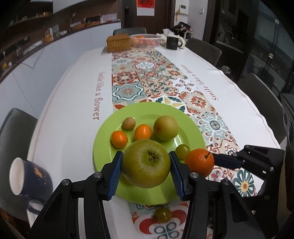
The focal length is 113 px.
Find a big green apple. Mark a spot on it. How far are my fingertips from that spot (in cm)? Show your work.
Where the fingertips would meet: at (145, 154), depth ≈ 13.1 cm
Big green apple: at (146, 163), depth ≈ 8.7 cm
Ahead = object depth - fingertip depth = 8.7 - 13.1 = -4.4 cm
Right of the fingertips ≈ 0.1 cm
Down from the fingertips ≈ -0.4 cm
Total distance = sqrt(ahead^2 + right^2 + down^2) = sqrt((-4.4)^2 + 0.1^2 + (-0.4)^2) = 4.4 cm
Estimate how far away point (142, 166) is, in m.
0.086
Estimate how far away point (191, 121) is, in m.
0.240
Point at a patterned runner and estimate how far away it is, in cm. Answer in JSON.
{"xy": [147, 73], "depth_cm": 40.6}
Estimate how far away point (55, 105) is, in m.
0.307
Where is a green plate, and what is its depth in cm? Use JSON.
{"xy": [191, 132], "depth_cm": 22.7}
